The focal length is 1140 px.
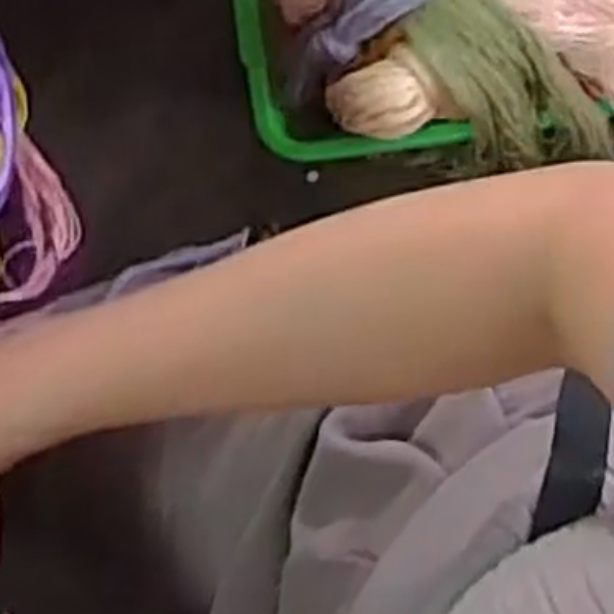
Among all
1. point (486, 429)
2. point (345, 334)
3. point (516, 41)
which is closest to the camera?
point (345, 334)

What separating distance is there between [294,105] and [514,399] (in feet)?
1.788

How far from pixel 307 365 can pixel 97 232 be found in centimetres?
72.0

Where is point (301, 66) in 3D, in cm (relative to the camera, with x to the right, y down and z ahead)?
(-0.6, -21.6, 101.6)

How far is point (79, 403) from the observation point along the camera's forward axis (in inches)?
17.37

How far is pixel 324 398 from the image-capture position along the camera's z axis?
44.8cm

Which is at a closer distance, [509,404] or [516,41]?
[509,404]

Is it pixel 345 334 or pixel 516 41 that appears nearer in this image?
pixel 345 334

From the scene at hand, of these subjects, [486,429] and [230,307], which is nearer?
[230,307]

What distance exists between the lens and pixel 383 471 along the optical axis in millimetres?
541

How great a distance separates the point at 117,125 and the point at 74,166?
55 millimetres

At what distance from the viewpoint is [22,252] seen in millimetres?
607

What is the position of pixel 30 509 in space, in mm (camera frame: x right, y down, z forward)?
(-281, 205, 1263)

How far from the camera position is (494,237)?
0.415 metres

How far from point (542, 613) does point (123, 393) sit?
7.40 inches

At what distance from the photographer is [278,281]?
0.434 m

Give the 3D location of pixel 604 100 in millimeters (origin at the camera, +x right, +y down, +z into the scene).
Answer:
(259, -179, 963)

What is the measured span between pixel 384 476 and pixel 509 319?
0.144m

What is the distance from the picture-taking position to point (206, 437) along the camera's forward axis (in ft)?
2.072

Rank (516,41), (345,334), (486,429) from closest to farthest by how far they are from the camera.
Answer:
(345,334), (486,429), (516,41)

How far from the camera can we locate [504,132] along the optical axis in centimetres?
97.6

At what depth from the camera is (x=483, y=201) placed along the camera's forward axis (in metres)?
0.414

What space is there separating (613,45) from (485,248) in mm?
578
